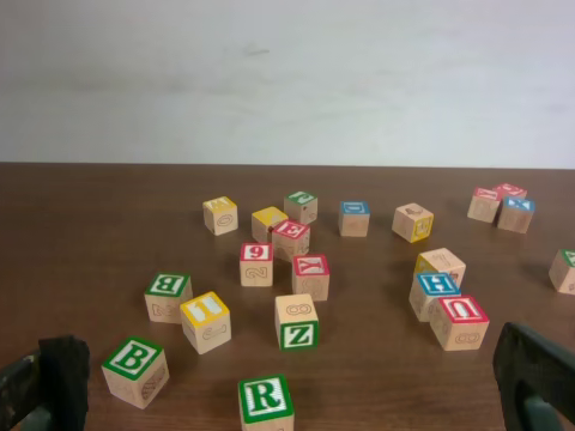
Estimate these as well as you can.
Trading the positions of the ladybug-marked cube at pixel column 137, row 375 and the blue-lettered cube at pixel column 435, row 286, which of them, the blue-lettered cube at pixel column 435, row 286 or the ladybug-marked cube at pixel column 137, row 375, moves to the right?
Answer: the ladybug-marked cube
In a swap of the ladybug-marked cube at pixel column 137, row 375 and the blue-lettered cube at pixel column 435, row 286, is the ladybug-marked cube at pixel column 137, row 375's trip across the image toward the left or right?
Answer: right
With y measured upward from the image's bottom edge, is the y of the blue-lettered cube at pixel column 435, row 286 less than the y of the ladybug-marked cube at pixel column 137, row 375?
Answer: no
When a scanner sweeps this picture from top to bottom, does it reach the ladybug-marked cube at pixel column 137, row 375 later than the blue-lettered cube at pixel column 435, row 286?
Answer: yes
